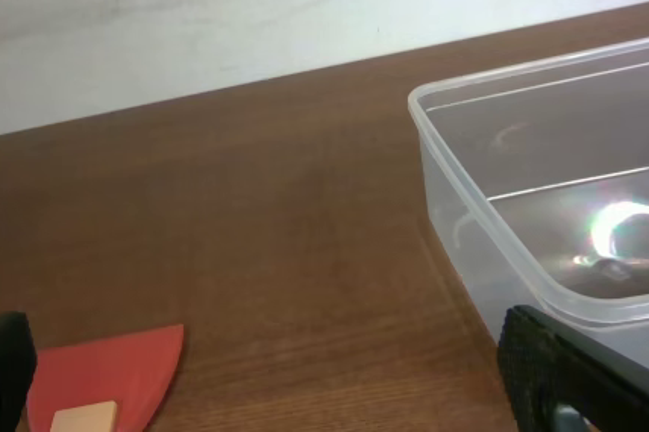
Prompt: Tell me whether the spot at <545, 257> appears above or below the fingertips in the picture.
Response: above

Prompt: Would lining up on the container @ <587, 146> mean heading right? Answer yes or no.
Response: yes

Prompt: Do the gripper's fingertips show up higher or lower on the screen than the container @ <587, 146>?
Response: lower

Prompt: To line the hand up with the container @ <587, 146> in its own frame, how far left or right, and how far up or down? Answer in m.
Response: right 0.22 metres, down 0.07 metres

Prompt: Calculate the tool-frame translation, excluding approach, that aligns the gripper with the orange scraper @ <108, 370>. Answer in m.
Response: left 0.09 metres, down 0.16 metres

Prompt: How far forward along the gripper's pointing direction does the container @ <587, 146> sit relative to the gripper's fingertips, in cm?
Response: ~24 centimetres

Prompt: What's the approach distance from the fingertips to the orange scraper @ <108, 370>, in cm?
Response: ~13 centimetres

